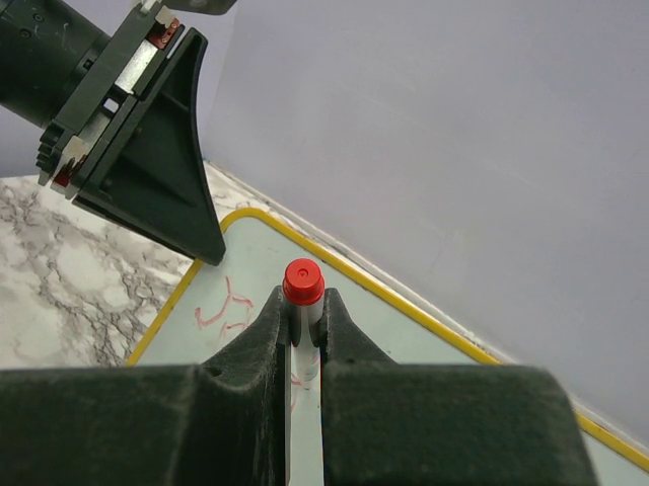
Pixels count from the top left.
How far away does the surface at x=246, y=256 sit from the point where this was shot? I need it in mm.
236

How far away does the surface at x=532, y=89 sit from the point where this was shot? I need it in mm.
523

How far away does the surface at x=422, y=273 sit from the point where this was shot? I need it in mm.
657

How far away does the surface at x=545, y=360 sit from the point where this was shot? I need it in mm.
596

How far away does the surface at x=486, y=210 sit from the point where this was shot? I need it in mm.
586

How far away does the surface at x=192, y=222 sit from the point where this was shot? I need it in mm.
217

